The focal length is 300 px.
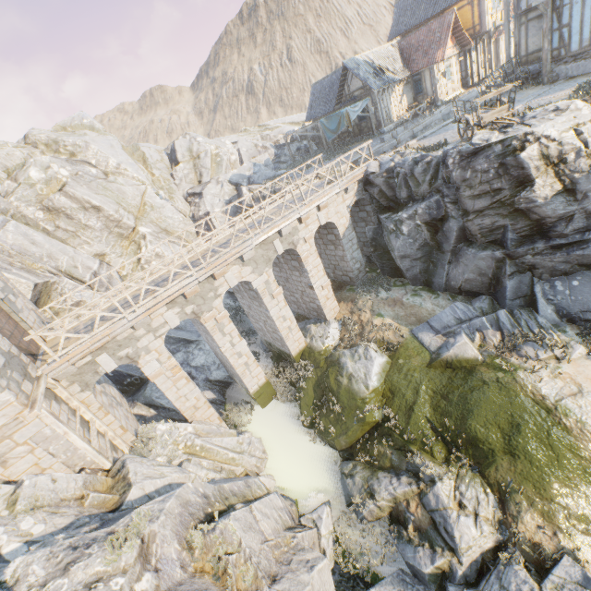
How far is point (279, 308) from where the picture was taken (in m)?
15.4

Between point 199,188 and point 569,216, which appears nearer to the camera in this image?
point 569,216

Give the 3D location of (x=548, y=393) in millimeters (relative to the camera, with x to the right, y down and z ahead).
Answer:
(8814, 3432, 10312)

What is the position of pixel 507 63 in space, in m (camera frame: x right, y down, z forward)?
(13.51, -14.81, 18.84)

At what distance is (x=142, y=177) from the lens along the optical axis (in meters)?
28.0

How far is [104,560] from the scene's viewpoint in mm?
5387

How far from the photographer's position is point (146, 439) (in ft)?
39.8

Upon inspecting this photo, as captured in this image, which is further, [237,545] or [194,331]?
[194,331]

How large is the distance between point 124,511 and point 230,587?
126 inches

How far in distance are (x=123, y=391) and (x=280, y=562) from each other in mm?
12492

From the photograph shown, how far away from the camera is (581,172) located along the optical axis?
10750 mm

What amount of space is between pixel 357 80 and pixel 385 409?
1083 inches

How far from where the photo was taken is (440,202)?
46.2ft

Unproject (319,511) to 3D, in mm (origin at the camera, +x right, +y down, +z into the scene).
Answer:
(901, 7941, 10883)

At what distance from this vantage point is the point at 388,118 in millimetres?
26859

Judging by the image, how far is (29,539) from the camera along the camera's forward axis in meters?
6.29

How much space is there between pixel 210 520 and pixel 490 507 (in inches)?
326

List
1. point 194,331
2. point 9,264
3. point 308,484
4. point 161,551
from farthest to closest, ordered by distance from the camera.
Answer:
point 194,331 → point 9,264 → point 308,484 → point 161,551

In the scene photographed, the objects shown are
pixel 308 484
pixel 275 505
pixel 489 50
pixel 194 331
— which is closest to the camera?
pixel 275 505

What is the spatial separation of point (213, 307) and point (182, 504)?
759 cm

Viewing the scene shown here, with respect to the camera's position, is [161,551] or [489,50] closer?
[161,551]

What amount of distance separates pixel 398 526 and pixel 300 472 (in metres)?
4.23

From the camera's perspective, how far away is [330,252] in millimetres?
18781
